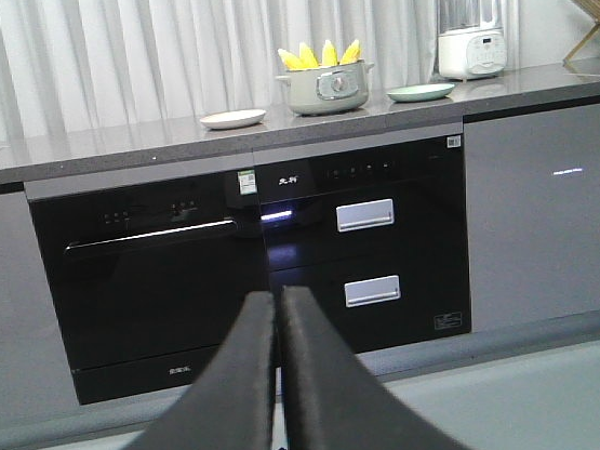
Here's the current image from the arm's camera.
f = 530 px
**Question:** Need the camera-distance difference: the pale green pot seen at <327, 88> minus pixel <182, 421>. Use metres. A rough figure will do.
**Answer:** 1.4

**Question:** Work out whether the white blender seen at <470, 26> or the white plate seen at <231, 119> is the more distant one.
**Answer:** white blender

**Question:** Which of the two, pixel <2, 172> or the green plate seen at <421, 92>, is further from the camera?
**Answer:** green plate seen at <421, 92>

**Question:** Depth of pixel <194, 314> from the viewer (metres)? A rough figure will do.
**Answer:** 1.5

